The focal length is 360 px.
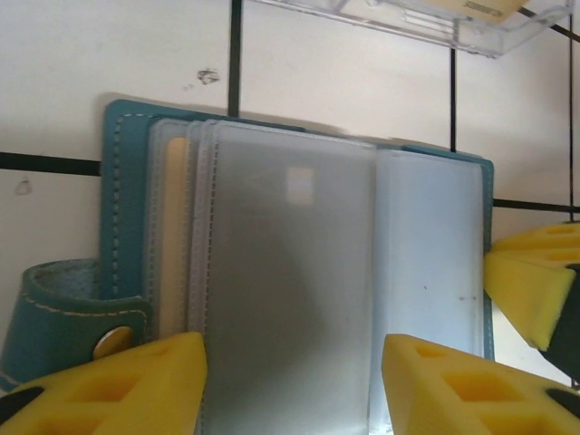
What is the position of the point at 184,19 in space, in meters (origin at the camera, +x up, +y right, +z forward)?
(0.058, -0.030, 0.103)

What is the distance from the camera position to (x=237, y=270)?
0.319 ft

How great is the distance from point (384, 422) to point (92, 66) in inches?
5.43

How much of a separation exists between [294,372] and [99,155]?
8.0cm

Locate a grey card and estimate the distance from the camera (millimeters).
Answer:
[290,272], 104 millimeters

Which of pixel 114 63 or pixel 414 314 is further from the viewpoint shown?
pixel 414 314

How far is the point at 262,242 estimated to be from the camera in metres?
0.10

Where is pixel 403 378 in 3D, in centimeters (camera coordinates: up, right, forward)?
(-3.5, 2.5, 7.9)

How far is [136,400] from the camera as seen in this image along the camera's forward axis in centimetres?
6.1

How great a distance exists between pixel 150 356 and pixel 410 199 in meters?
0.09

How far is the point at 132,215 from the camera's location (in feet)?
0.30

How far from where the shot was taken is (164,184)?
0.304 feet

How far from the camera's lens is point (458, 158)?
145mm

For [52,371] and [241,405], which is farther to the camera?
[241,405]

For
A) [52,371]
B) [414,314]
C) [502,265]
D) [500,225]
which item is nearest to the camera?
[52,371]

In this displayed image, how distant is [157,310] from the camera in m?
0.09

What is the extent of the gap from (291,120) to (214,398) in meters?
0.09

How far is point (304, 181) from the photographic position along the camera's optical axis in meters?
0.11
